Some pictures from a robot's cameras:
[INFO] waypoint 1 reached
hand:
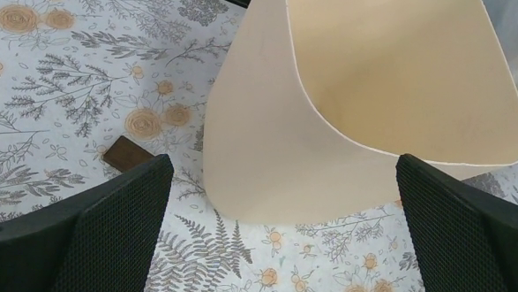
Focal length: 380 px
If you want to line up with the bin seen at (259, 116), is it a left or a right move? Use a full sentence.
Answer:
To bring the tool in line with the bin seen at (259, 116), nudge it left.
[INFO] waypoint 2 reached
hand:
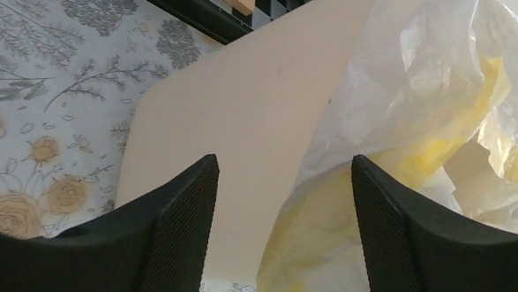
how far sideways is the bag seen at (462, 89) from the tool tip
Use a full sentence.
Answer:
The off-center distance of the bag seen at (462, 89) from the gripper centerline is 76 mm right.
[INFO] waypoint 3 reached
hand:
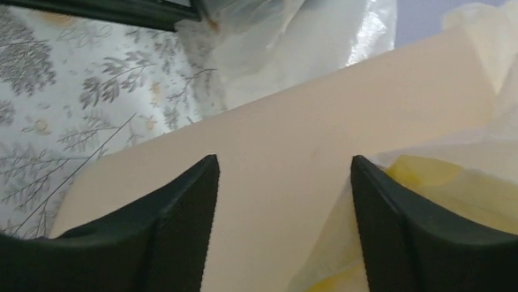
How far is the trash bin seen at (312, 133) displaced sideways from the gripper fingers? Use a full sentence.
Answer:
Centering the tool tip on the trash bin seen at (312, 133) calls for a sideways translation of 12 mm right.
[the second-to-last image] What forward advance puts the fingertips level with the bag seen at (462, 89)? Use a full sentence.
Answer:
Ignoring sideways offset, the bag seen at (462, 89) is ahead of the fingertips along the gripper's axis by 30 mm.
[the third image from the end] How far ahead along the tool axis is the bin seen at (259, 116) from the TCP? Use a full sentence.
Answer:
The along-axis distance from the fingertips to the bin seen at (259, 116) works out to 85 mm.
